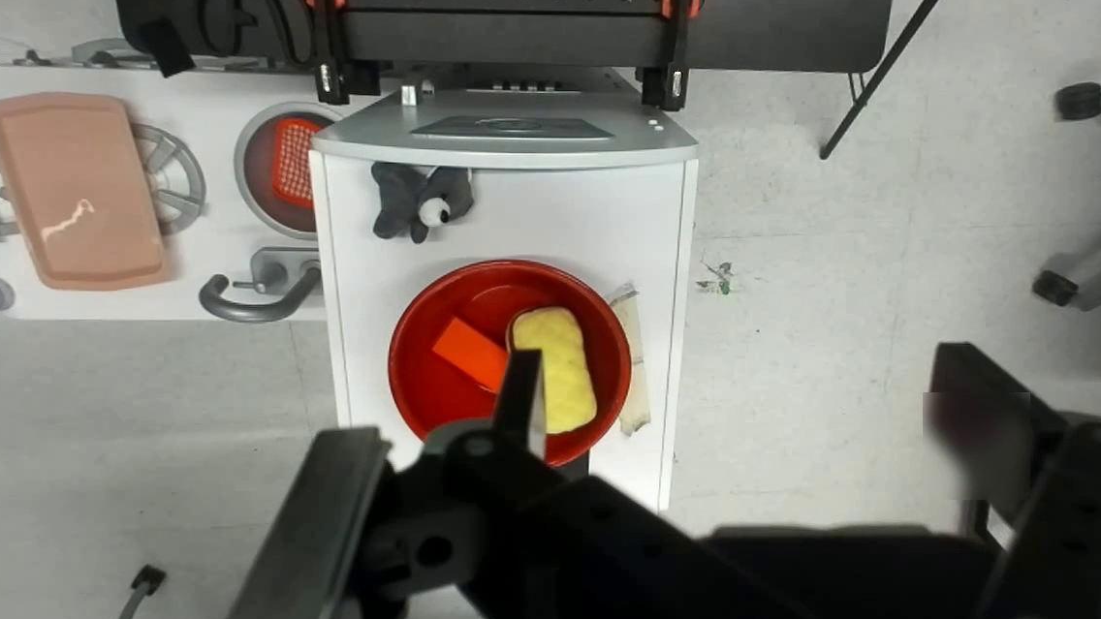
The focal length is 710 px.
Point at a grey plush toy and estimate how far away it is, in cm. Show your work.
Pixel: (430, 200)
Endpoints: (380, 201), (471, 208)
Span in pixels = sqrt((471 - 380)^2 + (208 - 201)^2) = 91 px
Physical span: about 5.7 cm
Distance from the camera = focal length * physical span / span in pixels = 710 * 5.7 / 91 = 44.5 cm
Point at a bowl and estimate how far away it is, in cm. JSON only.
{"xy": [486, 292], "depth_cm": 50.5}
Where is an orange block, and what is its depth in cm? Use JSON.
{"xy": [464, 348], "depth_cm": 49.5}
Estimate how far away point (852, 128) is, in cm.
128.7
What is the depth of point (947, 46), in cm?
123.8
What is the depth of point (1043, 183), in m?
1.339
